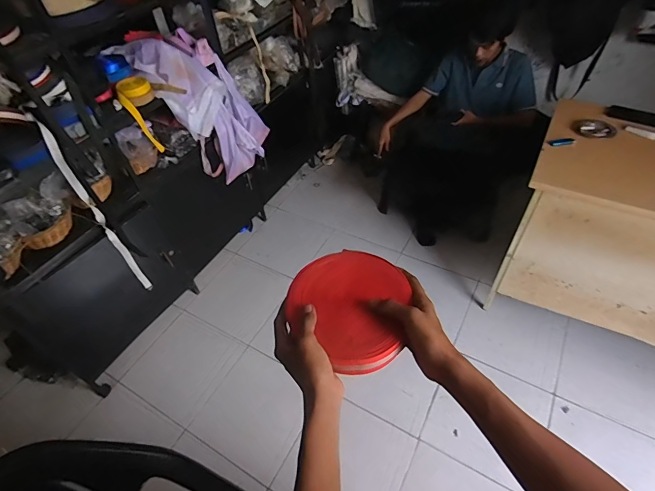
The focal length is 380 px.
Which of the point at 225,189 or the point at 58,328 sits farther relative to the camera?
the point at 225,189

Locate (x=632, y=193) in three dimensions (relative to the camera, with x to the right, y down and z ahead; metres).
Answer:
(0.925, -0.158, 1.143)

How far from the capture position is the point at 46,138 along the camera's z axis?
1.07m

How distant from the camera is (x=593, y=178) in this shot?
118.5cm

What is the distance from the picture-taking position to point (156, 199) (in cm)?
145.2

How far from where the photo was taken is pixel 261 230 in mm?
2095

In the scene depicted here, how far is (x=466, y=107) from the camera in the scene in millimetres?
1855

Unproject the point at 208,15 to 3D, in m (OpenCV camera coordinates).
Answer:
(-0.427, -0.825, 1.353)

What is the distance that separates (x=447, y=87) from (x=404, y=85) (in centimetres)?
23.0

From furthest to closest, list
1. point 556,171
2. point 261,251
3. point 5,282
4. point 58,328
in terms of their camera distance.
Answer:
point 261,251
point 58,328
point 556,171
point 5,282

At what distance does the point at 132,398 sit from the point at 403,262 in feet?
4.43

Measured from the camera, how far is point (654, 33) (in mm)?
1593

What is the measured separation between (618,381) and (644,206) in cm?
76.0

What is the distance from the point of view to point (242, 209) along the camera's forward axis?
1.90m

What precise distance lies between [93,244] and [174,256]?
0.36 metres

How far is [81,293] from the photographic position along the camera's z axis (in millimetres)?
1339

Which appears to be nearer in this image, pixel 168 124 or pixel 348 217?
pixel 168 124

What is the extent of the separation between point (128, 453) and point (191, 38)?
136.3 centimetres

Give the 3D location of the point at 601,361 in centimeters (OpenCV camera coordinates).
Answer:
(109.1, 46.4, 149.9)

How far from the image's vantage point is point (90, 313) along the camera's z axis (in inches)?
55.00

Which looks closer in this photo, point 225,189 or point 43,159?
point 43,159

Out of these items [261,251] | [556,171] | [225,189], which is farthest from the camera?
[261,251]

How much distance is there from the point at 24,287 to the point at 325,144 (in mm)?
1757
